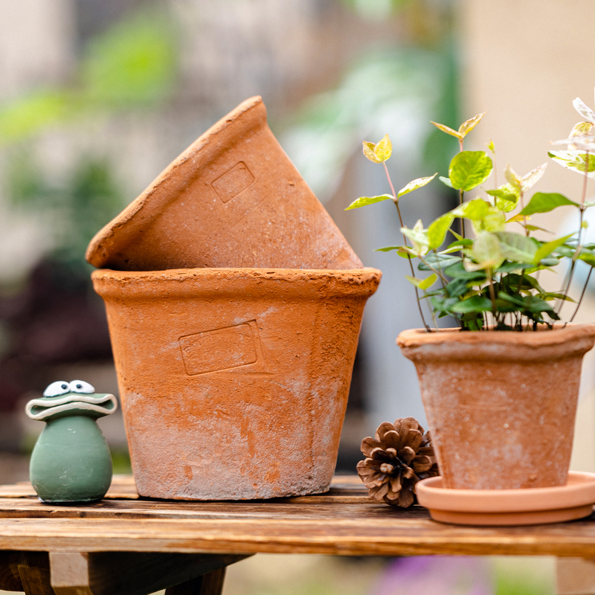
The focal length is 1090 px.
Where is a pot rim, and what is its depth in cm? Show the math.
Location: (236, 282)
Edges: (93, 282), (378, 280)
Size in the image = √((378 − 93)² + (282 − 280)²) = 285 px
Actual size ≈ 18.3 cm
Distance = focal length × actual size ÷ size in the image = 1090 × 18.3 ÷ 285 = 70.0 cm
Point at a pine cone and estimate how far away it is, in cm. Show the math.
Location: (397, 461)
Edges: (384, 500), (413, 417)
Size in the image = √((413 − 384)² + (500 − 417)²) = 88 px
Actual size ≈ 5.4 cm
Distance = focal length × actual size ÷ size in the image = 1090 × 5.4 ÷ 88 = 66.9 cm
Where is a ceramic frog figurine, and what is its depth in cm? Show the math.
Location: (71, 442)
Edges: (70, 500), (73, 380)
Size in the image = √((73 − 70)² + (500 − 380)²) = 120 px
Actual size ≈ 7.8 cm
Distance = focal length × actual size ÷ size in the image = 1090 × 7.8 ÷ 120 = 70.8 cm
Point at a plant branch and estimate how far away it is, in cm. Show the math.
Location: (404, 240)
Edges: (385, 161), (428, 331)
Size in the image = √((428 − 385)² + (331 − 161)²) = 175 px
Actual size ≈ 10.3 cm
Distance = focal length × actual size ÷ size in the image = 1090 × 10.3 ÷ 175 = 64.2 cm
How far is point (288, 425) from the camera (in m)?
0.71
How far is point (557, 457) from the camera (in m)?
0.60
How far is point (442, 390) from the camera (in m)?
0.61
